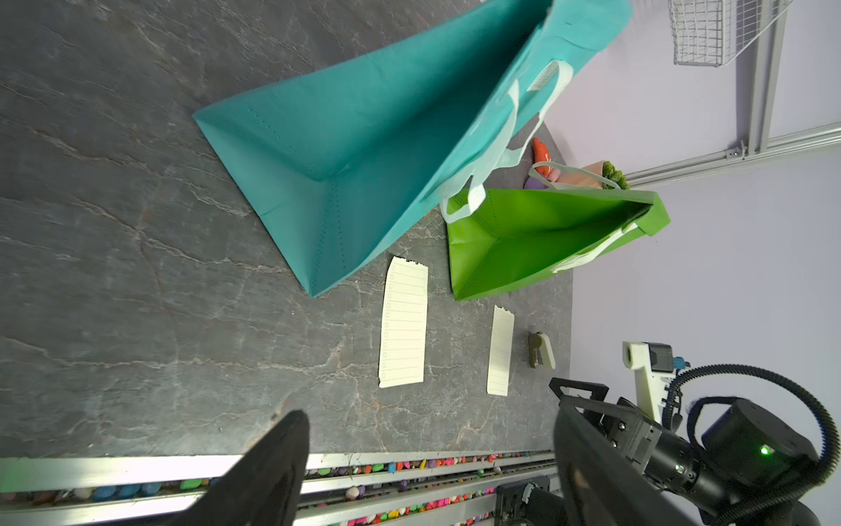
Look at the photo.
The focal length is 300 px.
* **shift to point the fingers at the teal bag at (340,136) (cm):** 5.8 to the left, 6.7 up
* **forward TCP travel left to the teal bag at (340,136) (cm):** 15.5
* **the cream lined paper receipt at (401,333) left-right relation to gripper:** left
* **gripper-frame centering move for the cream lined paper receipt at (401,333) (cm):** 2.6 to the left, 14.0 down
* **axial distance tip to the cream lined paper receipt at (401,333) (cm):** 20.9
